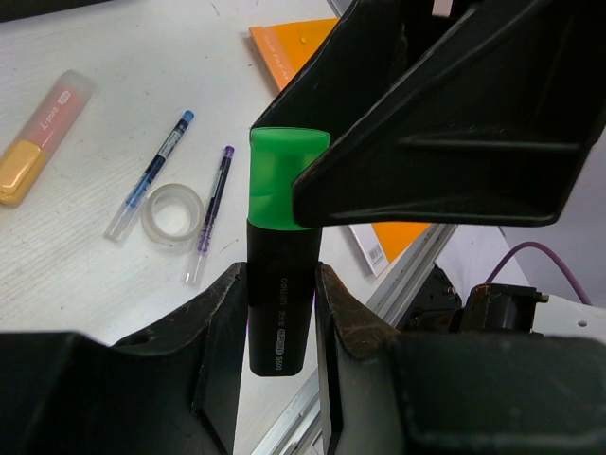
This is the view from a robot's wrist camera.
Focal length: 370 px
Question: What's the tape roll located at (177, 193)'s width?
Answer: 0.051 m

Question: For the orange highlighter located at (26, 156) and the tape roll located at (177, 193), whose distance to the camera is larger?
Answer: The tape roll is more distant.

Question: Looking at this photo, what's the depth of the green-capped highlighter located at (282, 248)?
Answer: That's 0.130 m.

